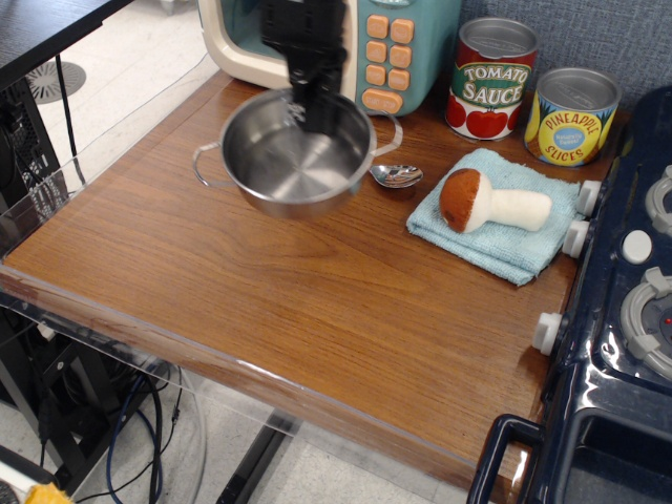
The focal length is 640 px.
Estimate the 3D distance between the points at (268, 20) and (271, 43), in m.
0.014
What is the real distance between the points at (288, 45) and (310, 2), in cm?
3.3
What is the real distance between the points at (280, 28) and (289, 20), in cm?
0.8
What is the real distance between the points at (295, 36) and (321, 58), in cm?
2.2
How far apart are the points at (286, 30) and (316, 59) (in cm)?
2.7
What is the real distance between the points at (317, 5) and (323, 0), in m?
0.005
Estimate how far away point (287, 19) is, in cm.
39.0
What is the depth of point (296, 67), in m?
0.385
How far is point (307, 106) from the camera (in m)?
0.396
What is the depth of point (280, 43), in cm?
40.3
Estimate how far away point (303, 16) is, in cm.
38.6
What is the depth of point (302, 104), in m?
0.391
